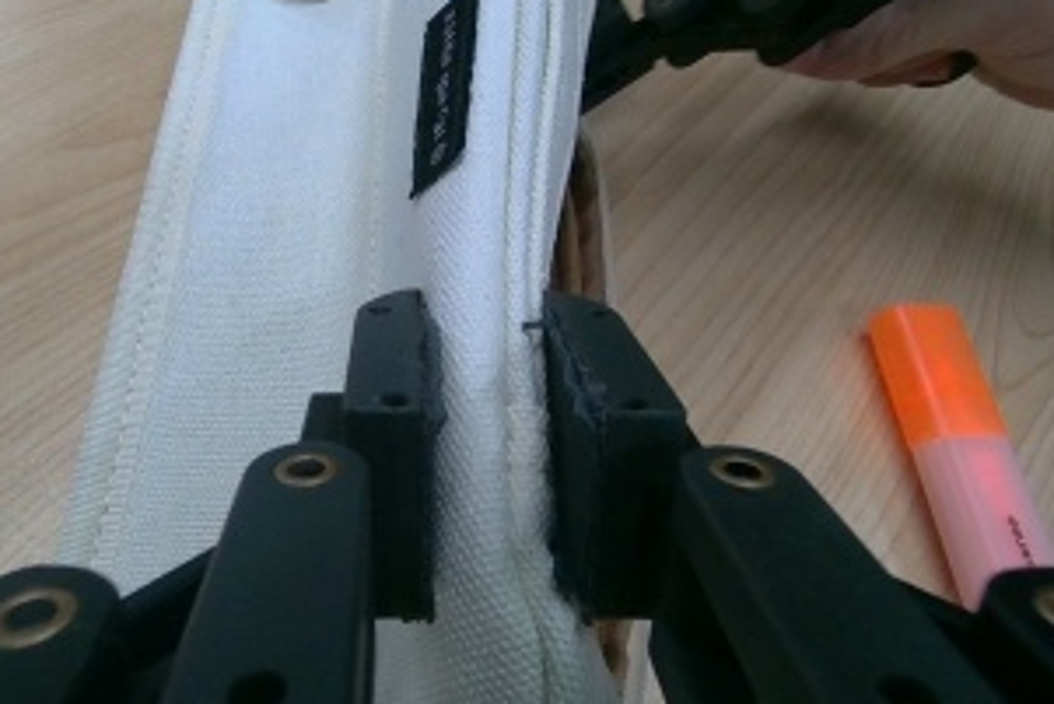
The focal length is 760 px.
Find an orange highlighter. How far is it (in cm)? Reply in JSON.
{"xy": [992, 534], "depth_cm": 18.3}
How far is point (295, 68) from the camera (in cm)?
20.5
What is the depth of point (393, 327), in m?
0.103
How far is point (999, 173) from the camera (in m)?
0.269
